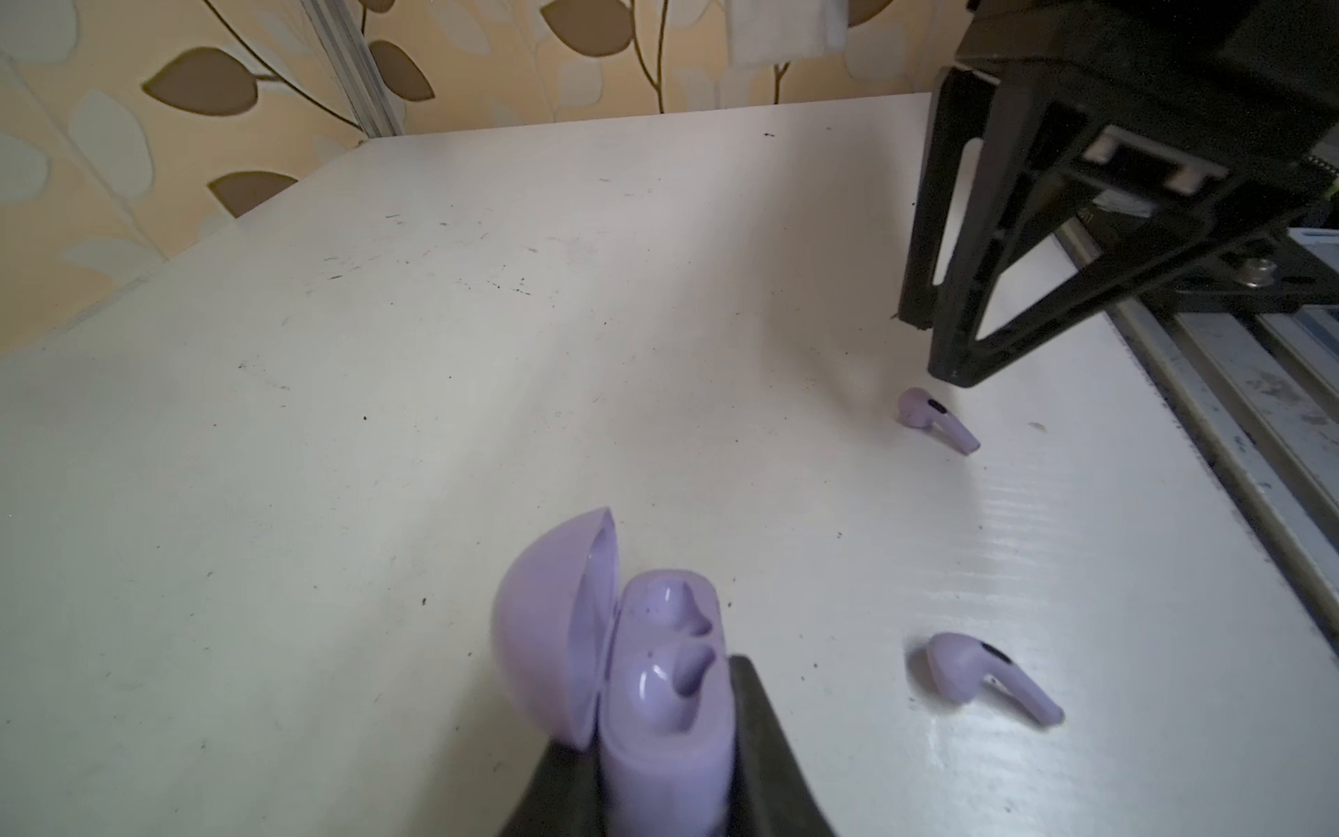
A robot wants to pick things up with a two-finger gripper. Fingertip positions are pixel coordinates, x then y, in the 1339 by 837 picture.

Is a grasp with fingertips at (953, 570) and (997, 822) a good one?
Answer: Yes

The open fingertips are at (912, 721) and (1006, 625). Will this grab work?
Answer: Yes

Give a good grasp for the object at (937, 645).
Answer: [[968, 584], [983, 804]]

